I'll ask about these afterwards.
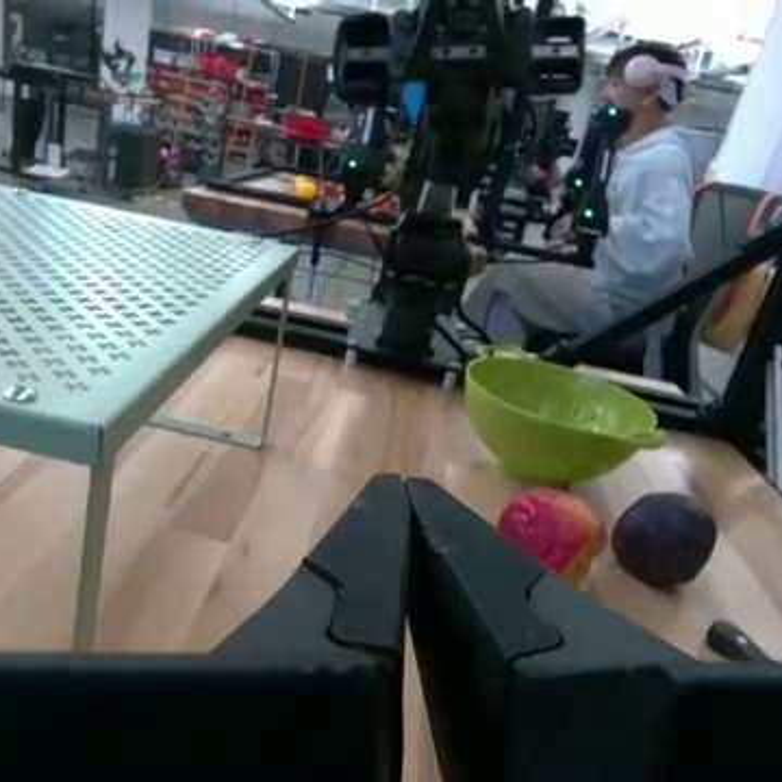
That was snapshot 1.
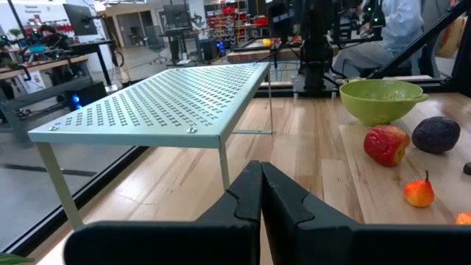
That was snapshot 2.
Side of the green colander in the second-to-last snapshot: right.
